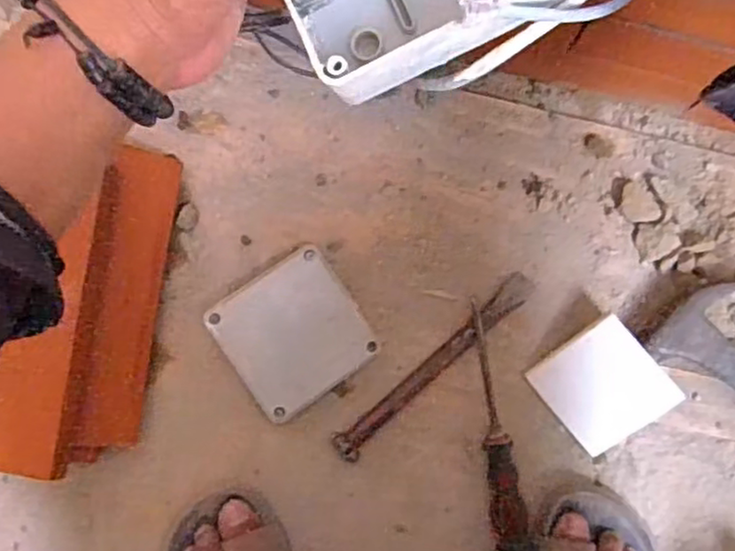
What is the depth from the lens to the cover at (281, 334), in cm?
52.9
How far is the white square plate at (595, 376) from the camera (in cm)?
52.3
